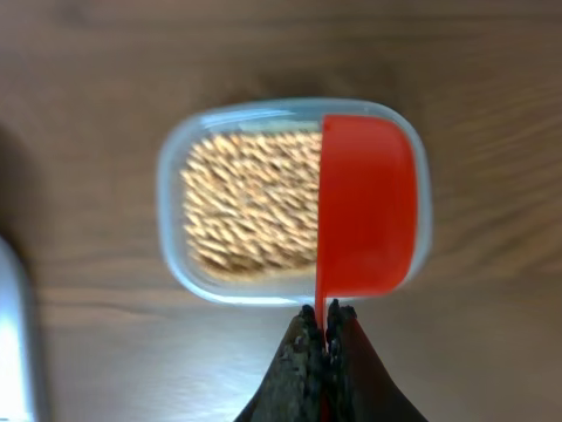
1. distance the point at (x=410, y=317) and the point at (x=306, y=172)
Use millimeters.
It comes to 145 mm.
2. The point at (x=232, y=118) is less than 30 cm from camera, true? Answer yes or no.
yes
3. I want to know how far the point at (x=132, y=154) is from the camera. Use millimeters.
306 mm, roughly.
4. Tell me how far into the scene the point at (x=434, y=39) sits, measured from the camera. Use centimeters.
28.9 cm or so.
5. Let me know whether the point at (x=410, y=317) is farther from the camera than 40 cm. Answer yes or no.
no
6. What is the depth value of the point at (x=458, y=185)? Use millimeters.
The depth is 288 mm.
